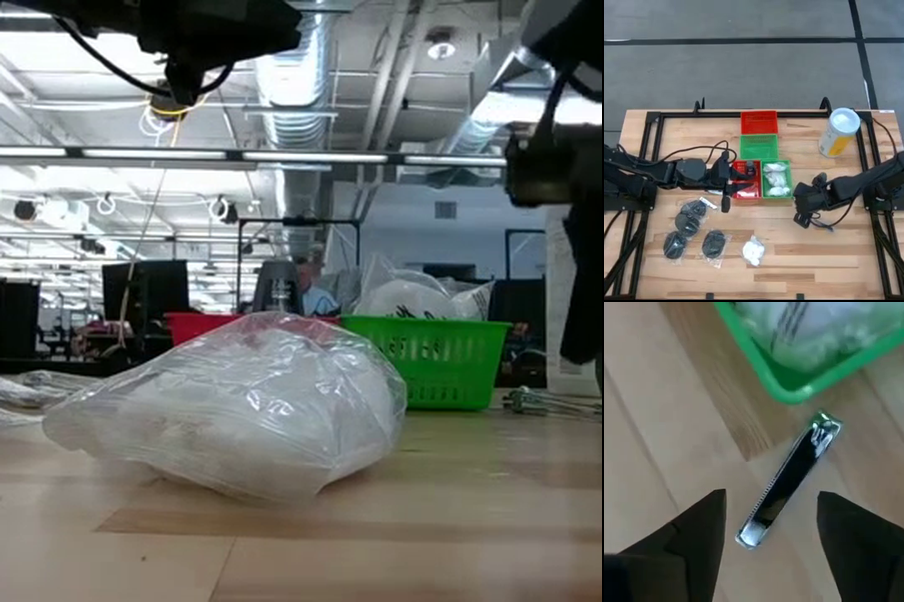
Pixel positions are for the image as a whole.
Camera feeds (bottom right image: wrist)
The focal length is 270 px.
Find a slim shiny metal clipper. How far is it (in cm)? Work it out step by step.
Position in the image: (787, 482)
Edges: (739, 544), (832, 416)
Span in the image = sqrt((832 - 739)^2 + (544 - 416)^2) = 158 px
Real span: about 8.2 cm
Distance = focal length * real span / span in the image = 270 * 8.2 / 158 = 14.0 cm
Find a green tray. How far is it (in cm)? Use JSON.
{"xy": [813, 381], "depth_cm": 8.5}
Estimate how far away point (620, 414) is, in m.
0.151
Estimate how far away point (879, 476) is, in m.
0.138
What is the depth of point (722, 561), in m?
0.141
